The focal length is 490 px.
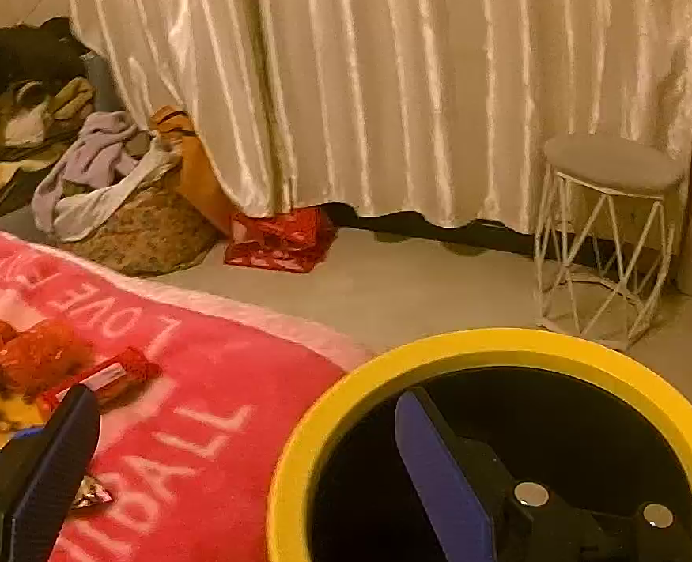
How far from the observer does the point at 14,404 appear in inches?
12.53

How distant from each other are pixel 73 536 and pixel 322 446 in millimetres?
157

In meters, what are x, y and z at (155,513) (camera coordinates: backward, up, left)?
(-0.244, -0.138, 0.105)

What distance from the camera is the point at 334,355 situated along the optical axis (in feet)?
1.270

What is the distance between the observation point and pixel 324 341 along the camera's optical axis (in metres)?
0.396

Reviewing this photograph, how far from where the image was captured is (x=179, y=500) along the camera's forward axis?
0.253m

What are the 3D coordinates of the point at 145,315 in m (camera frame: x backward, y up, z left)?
(-0.416, -0.033, 0.181)

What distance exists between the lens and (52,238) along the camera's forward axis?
1426 millimetres

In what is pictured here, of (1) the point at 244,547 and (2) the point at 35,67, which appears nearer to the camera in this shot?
(1) the point at 244,547

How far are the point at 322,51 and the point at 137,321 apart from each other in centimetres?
115.1

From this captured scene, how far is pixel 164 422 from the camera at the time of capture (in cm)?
31.1

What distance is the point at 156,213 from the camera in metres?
1.420

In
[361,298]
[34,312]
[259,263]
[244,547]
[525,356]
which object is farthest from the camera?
[259,263]

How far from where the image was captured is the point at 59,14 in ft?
5.418

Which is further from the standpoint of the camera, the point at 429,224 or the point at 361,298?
the point at 429,224

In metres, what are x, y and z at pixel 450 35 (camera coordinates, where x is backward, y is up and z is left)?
(-1.151, 0.636, -0.302)

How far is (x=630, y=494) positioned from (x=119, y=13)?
1.993 meters

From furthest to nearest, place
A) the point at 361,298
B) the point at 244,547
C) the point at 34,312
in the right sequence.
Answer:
the point at 361,298
the point at 34,312
the point at 244,547

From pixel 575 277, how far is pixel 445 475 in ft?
4.479

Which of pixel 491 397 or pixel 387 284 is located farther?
pixel 387 284

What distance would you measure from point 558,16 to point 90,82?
168.8cm

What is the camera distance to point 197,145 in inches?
56.80

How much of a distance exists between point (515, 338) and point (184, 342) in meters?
0.260
